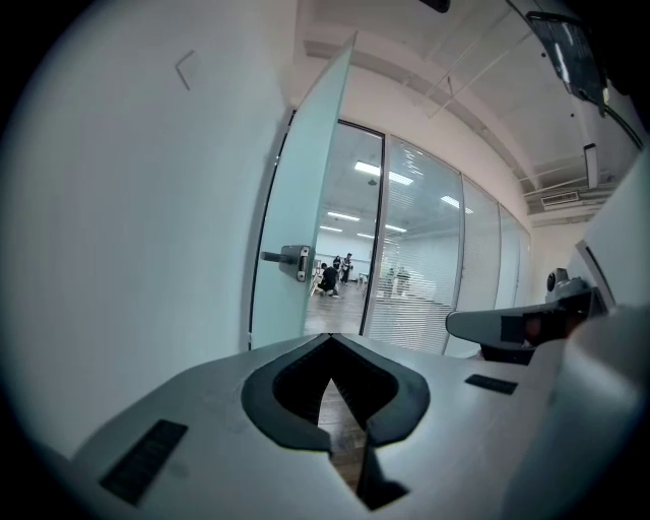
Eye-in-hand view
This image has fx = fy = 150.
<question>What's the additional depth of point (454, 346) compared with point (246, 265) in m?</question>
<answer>Point (454, 346) is farther by 0.38 meters.</answer>
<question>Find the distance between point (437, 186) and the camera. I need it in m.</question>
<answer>Depth: 1.30 meters.</answer>
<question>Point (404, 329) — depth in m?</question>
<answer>Somewhere near 1.23 meters.</answer>
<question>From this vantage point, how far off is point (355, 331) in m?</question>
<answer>Point (355, 331) sits about 1.19 meters away.</answer>
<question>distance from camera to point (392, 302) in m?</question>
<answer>1.21 meters or so.</answer>
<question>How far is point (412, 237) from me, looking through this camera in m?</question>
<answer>Somewhere near 1.25 meters.</answer>
